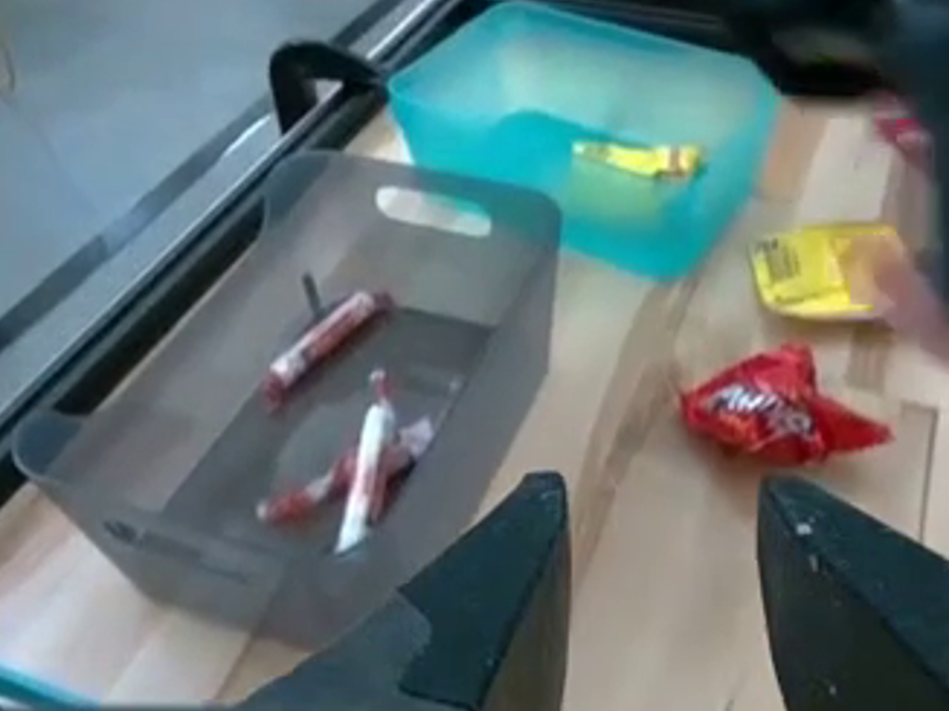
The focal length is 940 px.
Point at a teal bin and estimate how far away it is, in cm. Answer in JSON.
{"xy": [544, 79], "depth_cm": 57.8}
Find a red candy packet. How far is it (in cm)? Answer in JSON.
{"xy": [761, 410], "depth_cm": 38.7}
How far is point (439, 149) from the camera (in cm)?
49.8
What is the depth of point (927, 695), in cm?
6.5
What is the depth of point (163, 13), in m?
2.609
